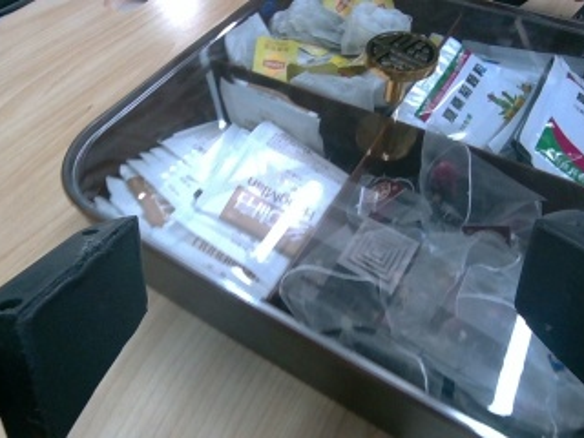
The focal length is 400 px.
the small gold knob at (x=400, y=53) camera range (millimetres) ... 173
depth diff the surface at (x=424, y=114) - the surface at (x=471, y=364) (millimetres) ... 74
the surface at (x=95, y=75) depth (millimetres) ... 333
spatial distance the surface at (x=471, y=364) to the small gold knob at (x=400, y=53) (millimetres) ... 129
